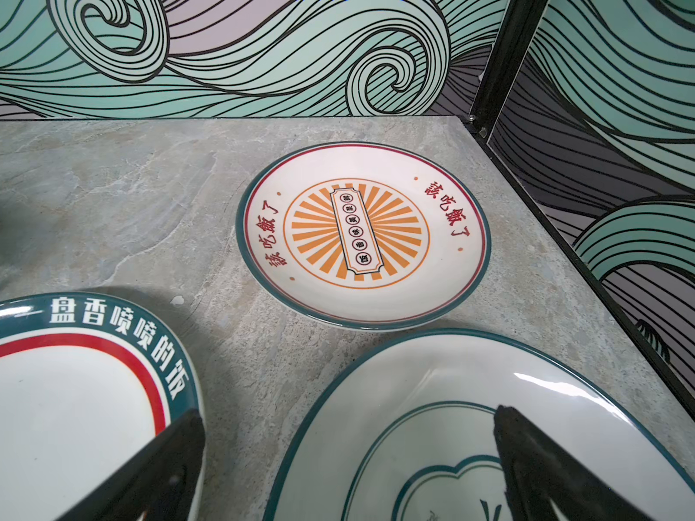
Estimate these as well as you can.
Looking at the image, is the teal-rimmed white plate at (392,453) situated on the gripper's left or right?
Right!
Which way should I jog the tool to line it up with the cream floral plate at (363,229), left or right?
right
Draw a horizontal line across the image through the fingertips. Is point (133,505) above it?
No.
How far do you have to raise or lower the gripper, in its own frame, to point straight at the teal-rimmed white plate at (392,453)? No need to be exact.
Estimate: 66 mm down.
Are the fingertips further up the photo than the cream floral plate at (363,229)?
No.
